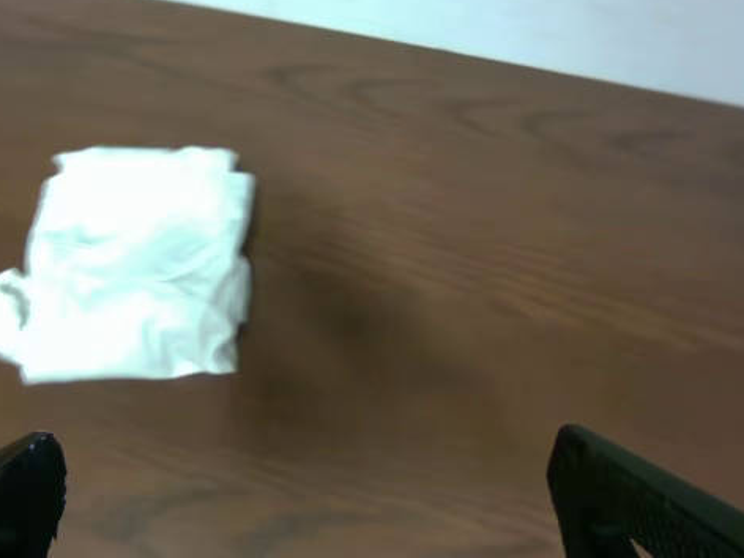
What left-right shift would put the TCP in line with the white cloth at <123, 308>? 12.2 cm left
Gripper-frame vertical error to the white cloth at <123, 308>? 10.8 cm down
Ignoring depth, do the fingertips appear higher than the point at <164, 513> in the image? yes
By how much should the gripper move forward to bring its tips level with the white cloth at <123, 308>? 24.2 cm
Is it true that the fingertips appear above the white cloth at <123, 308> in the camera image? no
